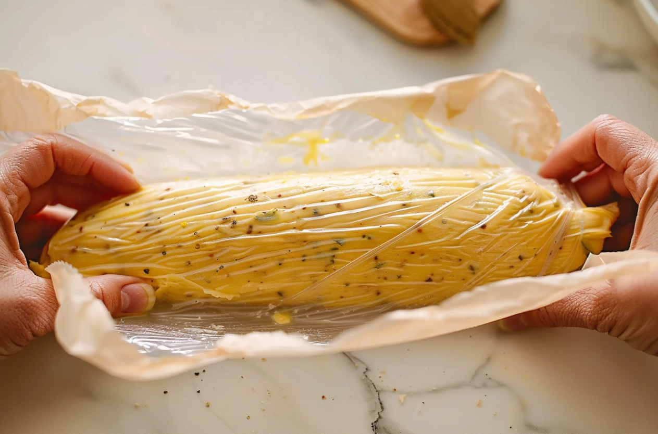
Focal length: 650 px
If I'm looking through this camera, how far away is the wrapped butter cylinder near (336, 234)? In inches, please. Tell me briefly. Close to 12.1 in.
Which has more distance from the camera: point (637, 181) or point (143, 8)? Tell me briefly. point (143, 8)
Camera distance of point (365, 136)? In inches, please. Tell me briefly. 14.9 in.
How far from the camera would you say point (262, 28) is? In inches, please. Tell me briefly. Estimated at 16.7 in.
Give the 3D distance separating point (262, 28) and the wrapped butter cylinder near (336, 234). In inches, please. Tell me briefly. 7.1 in or so.
